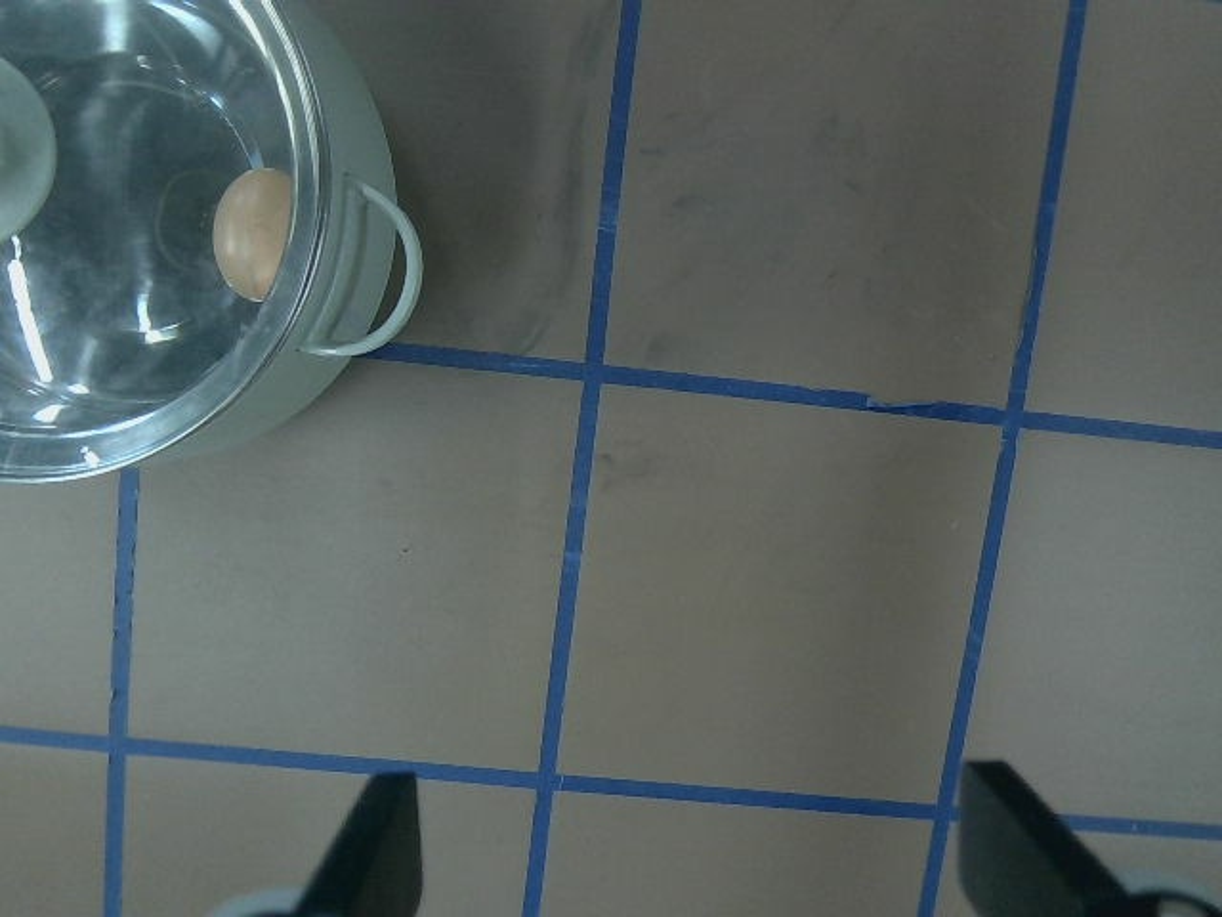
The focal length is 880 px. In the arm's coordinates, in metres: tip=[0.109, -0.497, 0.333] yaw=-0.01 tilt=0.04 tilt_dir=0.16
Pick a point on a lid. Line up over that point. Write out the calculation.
Lid: at (142, 106)
Spot straight below the gripper: (617, 511)
Gap right in the image ≈ -0.224 m
Gap up in the image ≈ 0.206 m
Image right, in the arm's axes = (cos(yaw), sin(yaw)) = (cos(-0.01), sin(-0.01)) = (1.000, -0.010)
Image up, in the arm's axes = (-sin(yaw), cos(yaw)) = (0.010, 1.000)
Move = gap right × image right + gap up × image up = -0.224 × (1.000, -0.010) + 0.206 × (0.010, 1.000) = (-0.222, 0.208) m
New position = tip + move = (0.109, -0.497) + (-0.222, 0.208) = (-0.113, -0.289) m
Distance to move = √((-0.222)² + 0.208²) = 0.304 m
Lined up before the move (within 0.02 m)? 0.304 ≥ 0.02, so no
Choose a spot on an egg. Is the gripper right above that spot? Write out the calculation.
Egg: at (252, 218)
Spot straight below the gripper: (617, 511)
Gap right in the image ≈ -0.163 m
Gap up in the image ≈ 0.147 m
Image right, in the arm's axes = (cos(yaw), sin(yaw)) = (cos(-0.01), sin(-0.01)) = (1.000, -0.010)
Image up, in the arm's axes = (-sin(yaw), cos(yaw)) = (0.010, 1.000)
Move = gap right × image right + gap up × image up = -0.163 × (1.000, -0.010) + 0.147 × (0.010, 1.000) = (-0.162, 0.149) m
New position = tip + move = (0.109, -0.497) + (-0.162, 0.149) = (-0.053, -0.348) m
Distance to move = √((-0.162)² + 0.149²) = 0.220 m
Lined up (within 0.02 m)? 0.220 ≥ 0.02, so no
